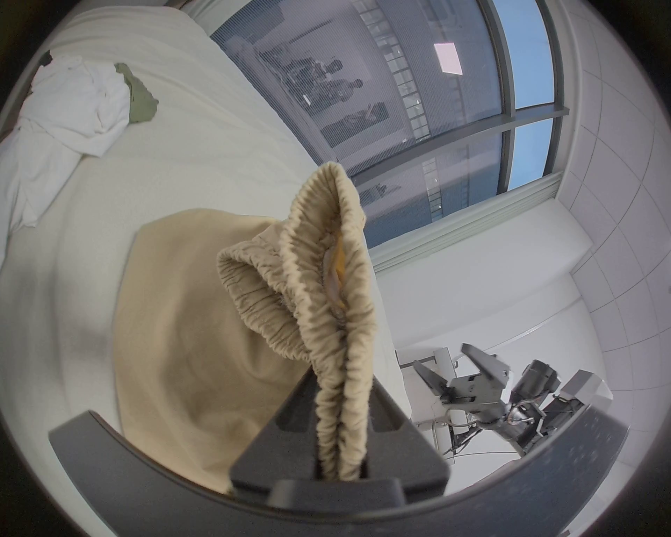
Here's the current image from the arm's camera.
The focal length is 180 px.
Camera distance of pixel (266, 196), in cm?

37 cm

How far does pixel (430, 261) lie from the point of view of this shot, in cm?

147 cm

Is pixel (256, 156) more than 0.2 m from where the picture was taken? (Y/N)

Y

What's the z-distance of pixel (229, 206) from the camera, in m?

0.27 m

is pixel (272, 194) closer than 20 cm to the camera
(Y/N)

N

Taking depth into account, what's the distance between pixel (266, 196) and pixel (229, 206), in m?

0.12 m

